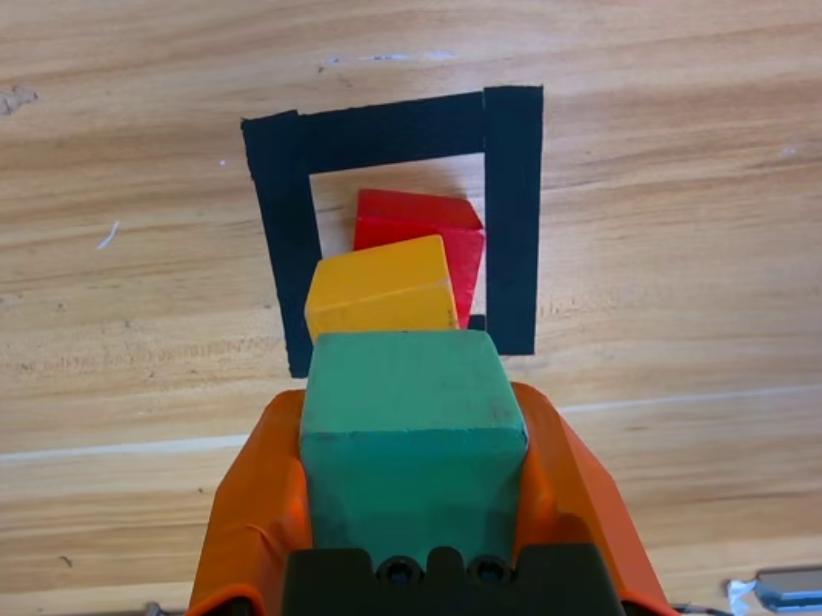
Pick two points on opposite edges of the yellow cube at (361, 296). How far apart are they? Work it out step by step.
Physical size ≈ 3.8 cm
Endpoints: (305, 307), (450, 280)
Size in the image = √((450 - 305)² + (307 - 280)²) = 147 px
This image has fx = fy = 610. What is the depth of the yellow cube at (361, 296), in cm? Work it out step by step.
Distance = focal length × physical size / size in the image = 610 × 3.8 / 147 = 15.8 cm
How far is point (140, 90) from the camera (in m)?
0.20
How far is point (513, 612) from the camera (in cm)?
7.0
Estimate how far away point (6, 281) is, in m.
0.24
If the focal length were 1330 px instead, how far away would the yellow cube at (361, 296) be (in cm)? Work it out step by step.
Distance = focal length × physical size / size in the image = 1330 × 3.8 / 147 = 34.4 cm
